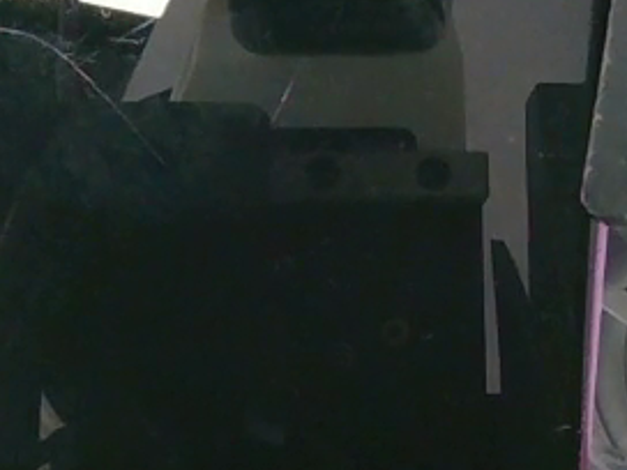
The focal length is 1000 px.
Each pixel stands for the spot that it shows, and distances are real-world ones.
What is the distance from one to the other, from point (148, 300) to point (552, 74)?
1.76 inches

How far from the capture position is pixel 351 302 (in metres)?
0.10

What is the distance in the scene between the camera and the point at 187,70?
0.09m

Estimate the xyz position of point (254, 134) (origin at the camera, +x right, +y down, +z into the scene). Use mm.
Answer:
(-6, -9, 96)

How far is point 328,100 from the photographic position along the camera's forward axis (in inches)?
3.78

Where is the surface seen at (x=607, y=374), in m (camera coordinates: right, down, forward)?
(0.086, 0.041, 0.289)

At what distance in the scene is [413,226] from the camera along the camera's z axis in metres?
0.10

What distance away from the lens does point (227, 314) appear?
0.10 m

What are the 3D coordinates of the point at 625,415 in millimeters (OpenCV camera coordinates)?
(90, 52, 284)

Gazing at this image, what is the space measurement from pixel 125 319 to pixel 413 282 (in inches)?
1.15

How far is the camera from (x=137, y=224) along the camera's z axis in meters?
0.10

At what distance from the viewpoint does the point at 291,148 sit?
0.318 ft

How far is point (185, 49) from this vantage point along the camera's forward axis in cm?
9.4

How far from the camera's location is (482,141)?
0.10 m
